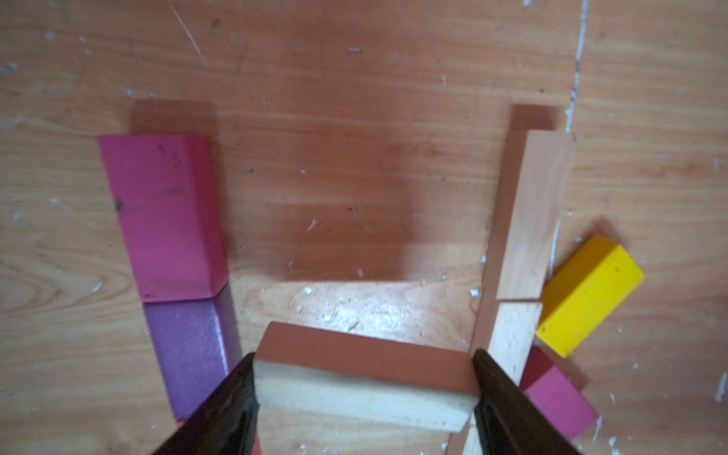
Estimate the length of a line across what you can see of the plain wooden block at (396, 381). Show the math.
Real size ≈ 7.1 cm
Edges: (254, 361), (479, 393)
Size in the image = √((479 - 254)² + (393 - 361)²) = 227 px
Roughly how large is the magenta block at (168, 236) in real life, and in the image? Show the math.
Real size ≈ 6.0 cm
Edges: (151, 135), (179, 299)
Size in the image = √((179 - 151)² + (299 - 135)²) = 166 px
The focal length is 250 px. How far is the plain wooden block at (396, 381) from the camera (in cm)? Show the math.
Distance = focal length × real size / size in the image = 250 × 7.1 / 227 = 7.8 cm
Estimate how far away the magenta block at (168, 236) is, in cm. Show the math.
Distance = focal length × real size / size in the image = 250 × 6.0 / 166 = 9.0 cm
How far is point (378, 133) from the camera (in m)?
0.111
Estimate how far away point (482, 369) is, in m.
0.083
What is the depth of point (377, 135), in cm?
11.1
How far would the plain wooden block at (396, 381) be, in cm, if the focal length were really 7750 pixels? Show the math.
Distance = focal length × real size / size in the image = 7750 × 7.1 / 227 = 242.4 cm
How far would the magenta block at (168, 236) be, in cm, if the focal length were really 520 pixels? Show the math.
Distance = focal length × real size / size in the image = 520 × 6.0 / 166 = 18.8 cm
